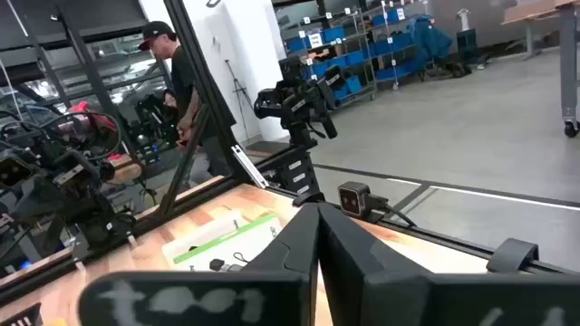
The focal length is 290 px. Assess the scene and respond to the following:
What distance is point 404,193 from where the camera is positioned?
2.015 meters

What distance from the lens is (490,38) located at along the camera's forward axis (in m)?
4.082

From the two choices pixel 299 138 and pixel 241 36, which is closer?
pixel 299 138

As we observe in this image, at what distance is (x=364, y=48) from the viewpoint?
4.434 metres

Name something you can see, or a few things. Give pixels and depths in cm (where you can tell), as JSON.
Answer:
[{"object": "green strip", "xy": [225, 238]}, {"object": "table", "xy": [313, 237], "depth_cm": 7.6}]

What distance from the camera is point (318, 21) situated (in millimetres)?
4187

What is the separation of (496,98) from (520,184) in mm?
1989

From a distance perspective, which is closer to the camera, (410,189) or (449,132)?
(410,189)

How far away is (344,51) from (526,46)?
2440 mm

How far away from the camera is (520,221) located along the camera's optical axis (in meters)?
1.437

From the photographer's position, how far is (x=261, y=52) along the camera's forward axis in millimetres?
3676

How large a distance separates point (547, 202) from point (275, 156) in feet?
4.947

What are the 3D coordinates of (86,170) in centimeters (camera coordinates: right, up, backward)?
(-36.4, -0.8, -51.4)

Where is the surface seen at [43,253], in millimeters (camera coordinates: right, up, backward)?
(-1504, -526, -1751)

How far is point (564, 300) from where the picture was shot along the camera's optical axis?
0.036 m

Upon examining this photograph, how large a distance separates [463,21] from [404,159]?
303.3 centimetres

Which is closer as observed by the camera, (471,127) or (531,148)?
(531,148)

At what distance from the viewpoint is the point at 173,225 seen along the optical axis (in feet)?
2.261
